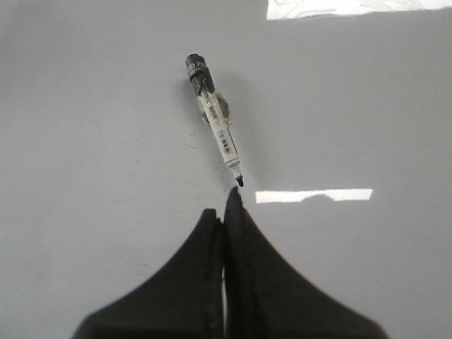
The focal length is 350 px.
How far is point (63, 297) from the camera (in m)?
0.325
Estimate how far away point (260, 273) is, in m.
0.078
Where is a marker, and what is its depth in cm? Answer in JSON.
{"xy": [216, 128], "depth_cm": 32.8}
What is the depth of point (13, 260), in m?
0.331
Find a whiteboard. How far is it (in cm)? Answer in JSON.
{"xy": [84, 106], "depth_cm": 35.9}
